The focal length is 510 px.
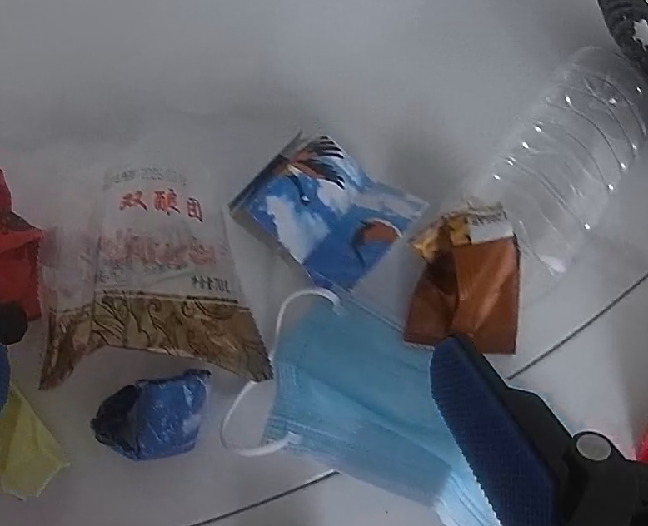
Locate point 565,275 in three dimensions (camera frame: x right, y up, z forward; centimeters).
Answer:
(12.1, -1.0, 23.5)

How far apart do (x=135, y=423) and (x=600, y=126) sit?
23.1 cm

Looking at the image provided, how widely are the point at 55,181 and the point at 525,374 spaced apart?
0.260 meters

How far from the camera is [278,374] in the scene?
0.219m

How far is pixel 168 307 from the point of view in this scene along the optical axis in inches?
7.35

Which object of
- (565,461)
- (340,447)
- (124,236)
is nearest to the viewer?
(565,461)

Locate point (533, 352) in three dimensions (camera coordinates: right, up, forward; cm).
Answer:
(9.9, -4.3, 22.5)

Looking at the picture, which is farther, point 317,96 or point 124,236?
point 317,96

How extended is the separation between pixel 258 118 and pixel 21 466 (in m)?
0.207

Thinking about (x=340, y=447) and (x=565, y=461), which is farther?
(x=340, y=447)

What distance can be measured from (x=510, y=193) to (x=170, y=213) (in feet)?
0.479

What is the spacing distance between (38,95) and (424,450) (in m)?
0.287

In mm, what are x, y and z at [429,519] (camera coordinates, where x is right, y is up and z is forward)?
(51, -114, 205)

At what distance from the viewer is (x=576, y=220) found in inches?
7.49

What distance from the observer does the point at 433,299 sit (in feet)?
0.723

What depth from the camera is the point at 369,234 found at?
200mm

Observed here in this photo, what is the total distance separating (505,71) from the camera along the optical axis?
269mm

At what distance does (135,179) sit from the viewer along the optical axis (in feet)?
0.656

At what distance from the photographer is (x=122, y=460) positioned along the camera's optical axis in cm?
21.1

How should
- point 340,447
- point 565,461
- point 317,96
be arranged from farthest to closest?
1. point 317,96
2. point 340,447
3. point 565,461

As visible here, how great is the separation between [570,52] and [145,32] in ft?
0.878

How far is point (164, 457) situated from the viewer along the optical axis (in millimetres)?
198

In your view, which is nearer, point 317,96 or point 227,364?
point 227,364
